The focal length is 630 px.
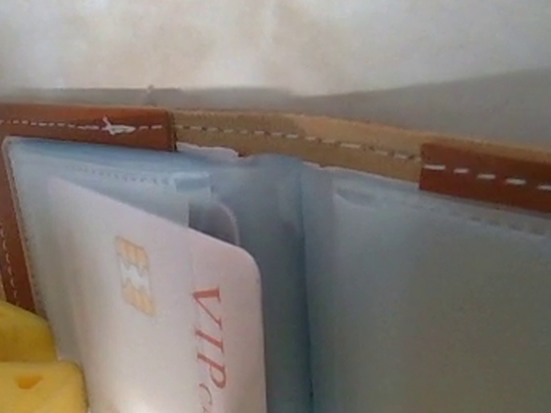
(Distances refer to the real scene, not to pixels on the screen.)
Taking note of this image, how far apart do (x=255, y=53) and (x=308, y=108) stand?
1.1 cm

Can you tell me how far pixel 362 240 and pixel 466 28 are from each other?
28mm

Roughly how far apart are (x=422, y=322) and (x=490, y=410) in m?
0.01

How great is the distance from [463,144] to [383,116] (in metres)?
0.01

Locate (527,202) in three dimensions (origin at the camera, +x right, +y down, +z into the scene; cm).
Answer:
(2.6, 0.0, 6.8)

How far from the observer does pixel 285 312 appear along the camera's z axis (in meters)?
0.09

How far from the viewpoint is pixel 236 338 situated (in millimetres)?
83

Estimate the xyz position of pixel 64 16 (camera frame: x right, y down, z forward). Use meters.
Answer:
(-0.036, -0.032, 0.108)

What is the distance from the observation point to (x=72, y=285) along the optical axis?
117 mm

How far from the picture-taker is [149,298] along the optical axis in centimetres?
9.7

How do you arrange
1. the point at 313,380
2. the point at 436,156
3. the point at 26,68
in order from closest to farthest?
the point at 436,156 < the point at 313,380 < the point at 26,68

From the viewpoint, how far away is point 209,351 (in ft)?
0.29

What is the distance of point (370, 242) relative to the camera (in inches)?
3.20

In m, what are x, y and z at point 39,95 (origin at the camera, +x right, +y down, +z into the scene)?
(-0.045, -0.021, 0.119)

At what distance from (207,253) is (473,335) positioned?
0.04m

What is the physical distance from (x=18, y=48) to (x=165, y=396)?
0.230ft

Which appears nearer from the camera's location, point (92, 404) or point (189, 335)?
point (189, 335)

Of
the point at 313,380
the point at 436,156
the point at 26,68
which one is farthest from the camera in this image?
the point at 26,68

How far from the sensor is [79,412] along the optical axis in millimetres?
122

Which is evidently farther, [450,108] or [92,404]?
[92,404]

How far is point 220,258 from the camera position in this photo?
8.2 centimetres

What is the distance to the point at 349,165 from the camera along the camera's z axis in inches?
3.20

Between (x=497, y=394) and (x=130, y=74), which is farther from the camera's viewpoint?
(x=130, y=74)
